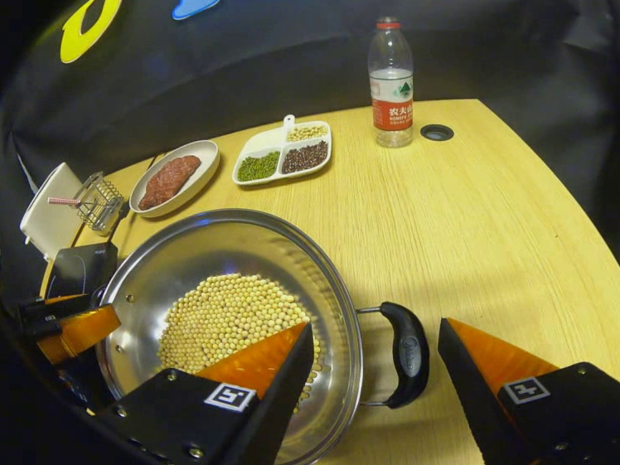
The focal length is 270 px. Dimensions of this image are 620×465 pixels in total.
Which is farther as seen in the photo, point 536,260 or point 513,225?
point 513,225

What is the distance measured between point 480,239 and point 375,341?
0.506ft

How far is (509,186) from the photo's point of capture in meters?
0.257

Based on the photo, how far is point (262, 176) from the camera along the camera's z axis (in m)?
0.382

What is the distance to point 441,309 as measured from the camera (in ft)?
0.651

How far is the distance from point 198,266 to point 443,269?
0.824 ft

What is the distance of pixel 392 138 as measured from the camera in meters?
0.356

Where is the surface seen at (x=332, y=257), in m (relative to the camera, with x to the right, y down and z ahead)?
(0.023, 0.029, 0.270)

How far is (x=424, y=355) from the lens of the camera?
0.133 metres

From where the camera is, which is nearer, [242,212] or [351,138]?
[242,212]

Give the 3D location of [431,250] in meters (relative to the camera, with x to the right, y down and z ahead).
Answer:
(0.118, 0.022, 0.239)

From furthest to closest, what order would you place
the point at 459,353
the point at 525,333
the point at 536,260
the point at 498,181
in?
the point at 498,181 → the point at 536,260 → the point at 525,333 → the point at 459,353

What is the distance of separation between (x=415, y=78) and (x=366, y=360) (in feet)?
1.748

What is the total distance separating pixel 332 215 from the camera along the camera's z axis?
0.309 meters

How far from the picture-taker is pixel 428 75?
1.301 feet

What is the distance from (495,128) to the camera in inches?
13.45

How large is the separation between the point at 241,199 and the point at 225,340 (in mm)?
229

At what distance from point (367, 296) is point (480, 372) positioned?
0.155 m

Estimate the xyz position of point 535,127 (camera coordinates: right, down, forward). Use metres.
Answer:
(0.490, -0.269, 0.387)

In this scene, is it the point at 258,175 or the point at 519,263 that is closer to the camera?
the point at 519,263

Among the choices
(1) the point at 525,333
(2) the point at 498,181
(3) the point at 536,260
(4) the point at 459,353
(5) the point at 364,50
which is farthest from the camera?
(5) the point at 364,50

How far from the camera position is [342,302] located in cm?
15.7

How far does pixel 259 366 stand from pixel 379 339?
129mm
